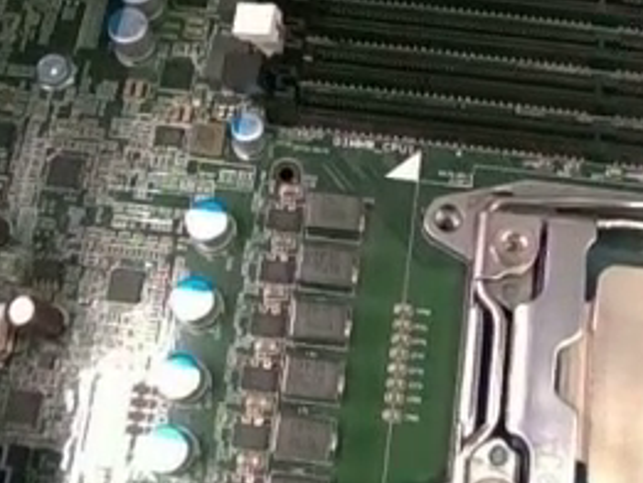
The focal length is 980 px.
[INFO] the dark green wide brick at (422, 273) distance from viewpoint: Not in frame.
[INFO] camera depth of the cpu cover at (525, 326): 0.178 metres.
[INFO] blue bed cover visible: No.
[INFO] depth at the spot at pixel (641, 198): 0.186 metres.
